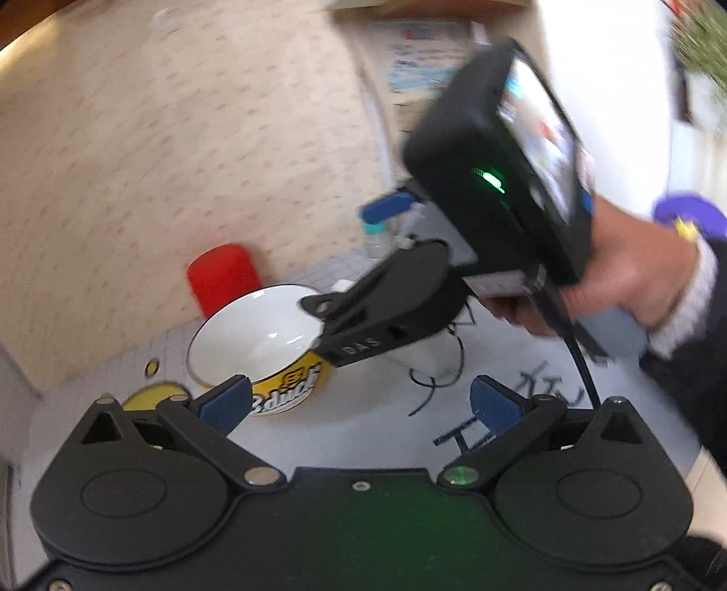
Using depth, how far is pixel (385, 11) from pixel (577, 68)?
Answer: 25.8 centimeters
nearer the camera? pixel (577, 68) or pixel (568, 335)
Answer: pixel (568, 335)
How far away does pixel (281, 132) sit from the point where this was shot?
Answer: 34.5 centimeters
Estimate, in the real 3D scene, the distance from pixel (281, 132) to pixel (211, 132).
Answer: 8.0 centimeters
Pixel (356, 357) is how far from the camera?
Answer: 16.8 centimeters
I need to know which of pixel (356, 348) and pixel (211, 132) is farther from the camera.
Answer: pixel (211, 132)
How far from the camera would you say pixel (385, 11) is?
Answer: 27.8 centimeters
